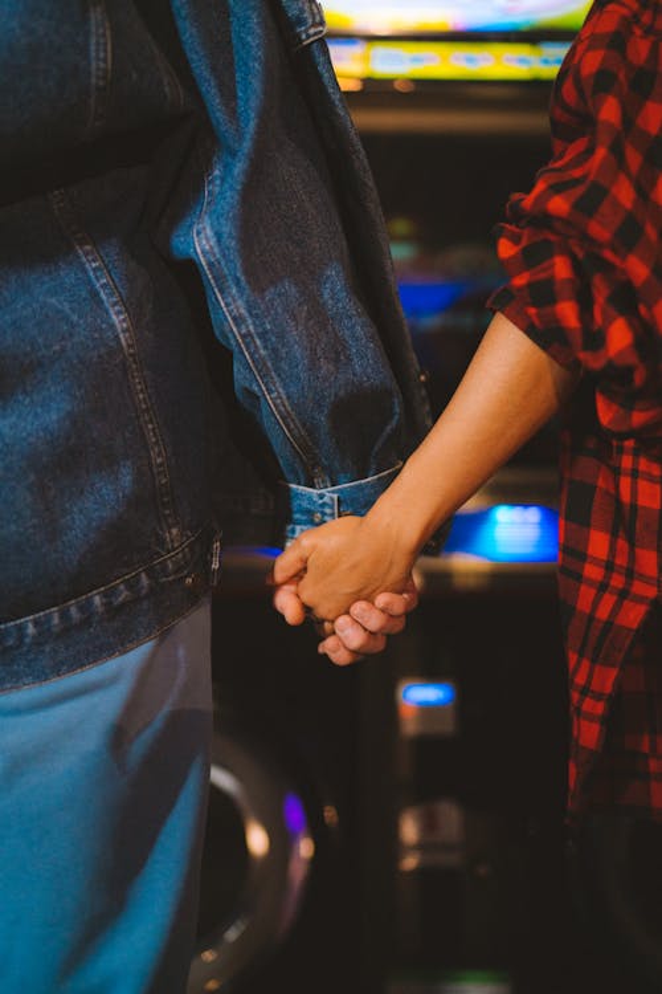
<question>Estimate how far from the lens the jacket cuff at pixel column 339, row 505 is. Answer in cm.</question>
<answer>114.1</answer>
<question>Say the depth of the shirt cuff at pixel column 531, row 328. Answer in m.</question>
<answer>1.047</answer>
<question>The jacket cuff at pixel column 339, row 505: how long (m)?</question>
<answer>0.137</answer>
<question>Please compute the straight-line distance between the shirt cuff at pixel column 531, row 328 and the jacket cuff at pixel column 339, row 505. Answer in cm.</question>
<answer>21.6</answer>
